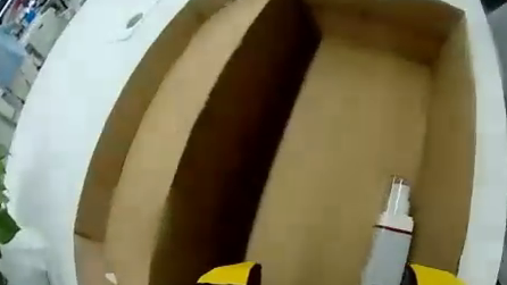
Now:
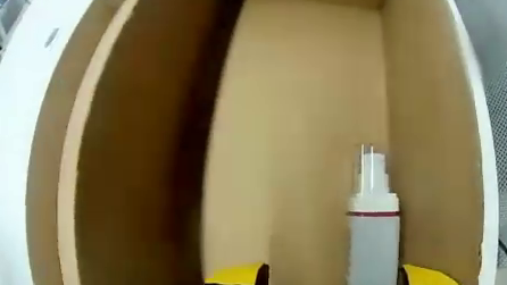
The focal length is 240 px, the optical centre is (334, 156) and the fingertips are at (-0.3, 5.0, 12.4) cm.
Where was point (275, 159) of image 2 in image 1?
[327, 176]
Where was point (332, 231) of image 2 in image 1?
[360, 240]
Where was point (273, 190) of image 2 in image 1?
[321, 200]
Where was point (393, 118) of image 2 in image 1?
[425, 160]
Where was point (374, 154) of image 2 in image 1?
[402, 185]
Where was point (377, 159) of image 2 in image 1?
[404, 189]
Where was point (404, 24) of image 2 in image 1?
[444, 83]
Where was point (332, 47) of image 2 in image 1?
[387, 92]
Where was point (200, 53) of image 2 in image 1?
[280, 79]
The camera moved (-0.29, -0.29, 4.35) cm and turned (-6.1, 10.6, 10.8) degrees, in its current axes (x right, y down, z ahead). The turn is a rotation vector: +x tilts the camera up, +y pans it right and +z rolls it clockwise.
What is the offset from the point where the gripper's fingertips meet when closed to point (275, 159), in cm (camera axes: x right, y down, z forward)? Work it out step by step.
In image 1: (327, 176)
Lens distortion: small
Corrected for the turn = (327, 176) rotated by (6.1, -10.6, -10.8) degrees = (284, 156)
Parallax in x = 284 - 275 = 9 px, too small to triangulate
Depth by eye ≈ 14.9 cm
Right of the camera = (x - centre x) * depth / focal length = (275 - 334) * 14.9 / 240 = -3.7 cm
Down from the camera = (y - centre y) * depth / focal length = (159 - 156) * 14.9 / 240 = 0.2 cm
Offset = (right, down, depth) - fingertips = (-3.7, 0.2, 14.9) - (-0.3, 5.0, 12.4) = (-3.4, -4.8, 2.5) cm
If I closed now, would that point be between the fingertips? no
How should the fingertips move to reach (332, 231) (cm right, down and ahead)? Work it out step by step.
In image 1: (360, 240)
Lens distortion: small
Corrected for the turn = (360, 240) rotated by (6.1, -10.6, -10.8) degrees = (328, 210)
Parallax in y = 210 - 231 = -21 px
Pixels from centre = 210 - 156 = 54 px
Depth = (focal length * move down - pixels from centre * move ahead) / parallax = (240 * (-0.29) - 54 * 4.35) / (-21) = (-69.6 - 234.9) / (-21) = -304.5 / (-21) = 14.5 cm
Right of the camera ≈ -0.1 cm
Down from the camera ≈ 4.7 cm
Offset = (right, down, depth) - fingertips = (-0.1, 4.7, 14.5) - (-0.3, 5.0, 12.4) = (0.2, -0.3, 2.1) cm
If I closed now, would that point be between the fingertips? no
